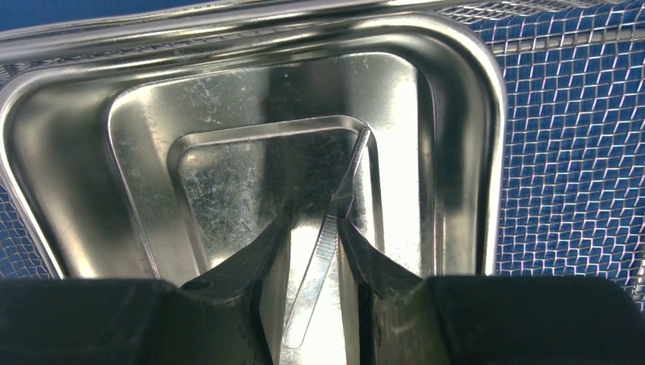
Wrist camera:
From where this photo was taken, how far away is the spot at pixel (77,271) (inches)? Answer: 5 inches.
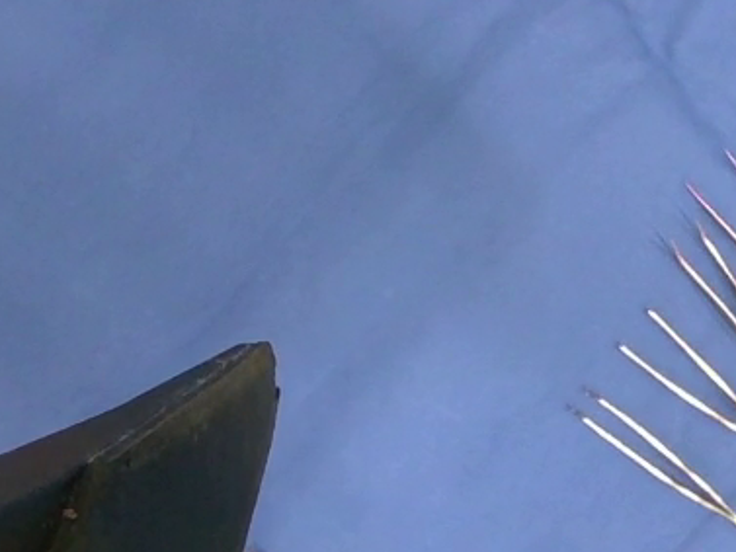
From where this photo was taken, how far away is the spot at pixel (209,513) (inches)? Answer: 5 inches.
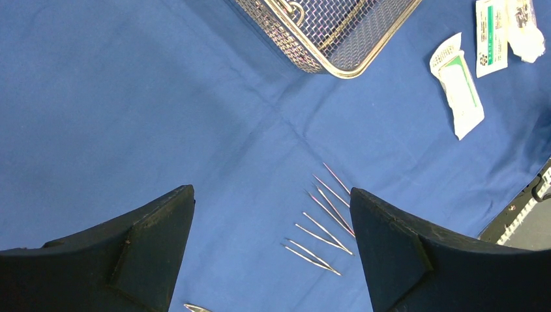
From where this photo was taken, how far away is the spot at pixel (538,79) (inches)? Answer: 16 inches.
